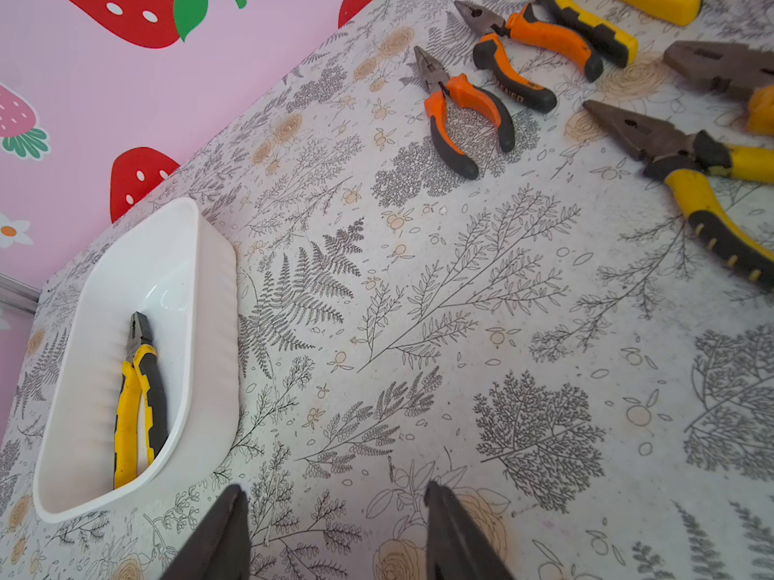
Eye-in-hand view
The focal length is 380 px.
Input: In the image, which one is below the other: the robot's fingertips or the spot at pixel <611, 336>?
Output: the robot's fingertips
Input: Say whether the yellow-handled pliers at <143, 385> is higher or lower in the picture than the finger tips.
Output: higher
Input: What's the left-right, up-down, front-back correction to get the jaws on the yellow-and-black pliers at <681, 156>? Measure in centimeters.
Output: 17.7 cm to the right / 5.4 cm up / 14.5 cm forward
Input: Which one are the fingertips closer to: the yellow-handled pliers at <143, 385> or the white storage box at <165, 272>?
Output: the yellow-handled pliers
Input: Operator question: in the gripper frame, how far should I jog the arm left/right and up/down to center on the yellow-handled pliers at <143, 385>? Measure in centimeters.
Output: 17.9 cm to the left / 13.7 cm down
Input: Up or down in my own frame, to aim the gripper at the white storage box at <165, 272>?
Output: down
